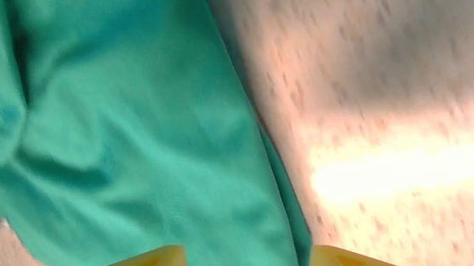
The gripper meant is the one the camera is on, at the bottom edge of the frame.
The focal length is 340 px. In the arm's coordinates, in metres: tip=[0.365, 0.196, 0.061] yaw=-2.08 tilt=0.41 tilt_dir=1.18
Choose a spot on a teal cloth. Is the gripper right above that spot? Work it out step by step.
Teal cloth: pixel (115, 141)
Spot straight below the gripper: (298, 165)
Error right in the picture: about -0.072 m
Error up in the picture: about 0.007 m
Picture right, in the arm's axes = (cos(yaw), sin(yaw)) = (cos(-2.08), sin(-2.08)) = (-0.487, -0.873)
Picture up, in the arm's axes = (-sin(yaw), cos(yaw)) = (0.873, -0.487)
Move = error right * picture right + error up * picture up = -0.072 * (-0.487, -0.873) + 0.007 * (0.873, -0.487) = (0.041, 0.059) m
New position = tip + move = (0.365, 0.196) + (0.041, 0.059) = (0.406, 0.255) m
Length of the move = sqrt(0.041^2 + 0.059^2) = 0.072 m
Lined up (within 0.02 m)? 0.072 >= 0.02, so no
